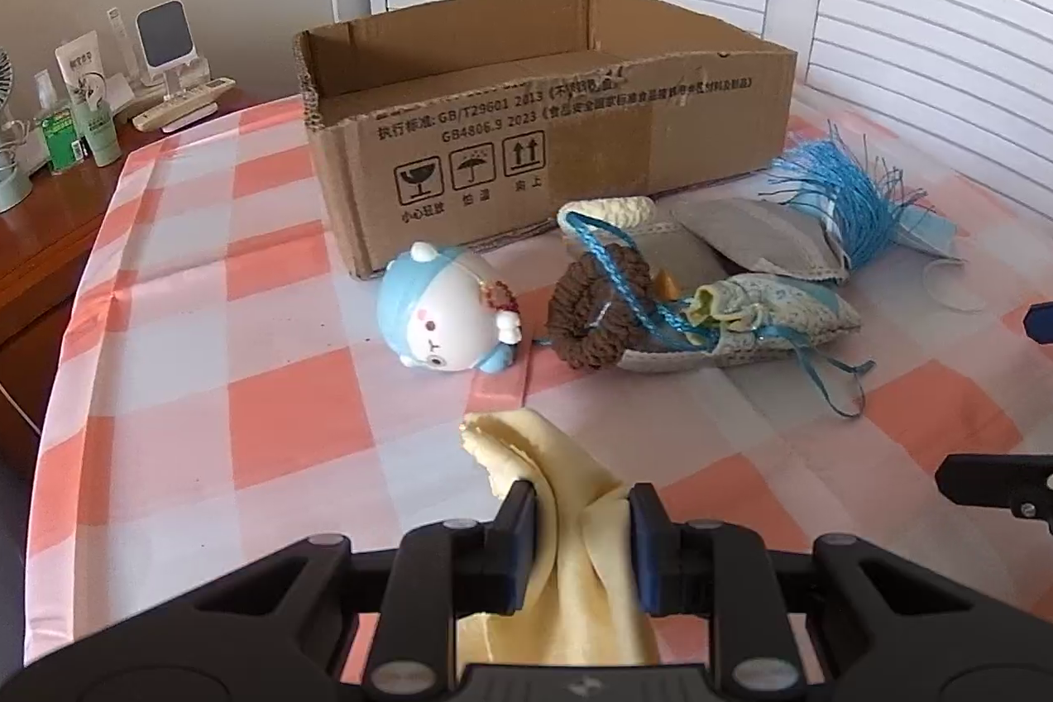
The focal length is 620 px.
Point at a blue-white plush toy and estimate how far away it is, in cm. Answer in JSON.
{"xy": [447, 312], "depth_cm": 19.7}
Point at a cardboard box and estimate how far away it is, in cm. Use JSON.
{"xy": [456, 121], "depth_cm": 23.1}
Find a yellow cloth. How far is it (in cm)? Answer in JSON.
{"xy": [580, 613], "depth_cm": 12.5}
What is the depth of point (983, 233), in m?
0.304
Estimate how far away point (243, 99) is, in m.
0.615
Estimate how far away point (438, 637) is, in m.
0.066
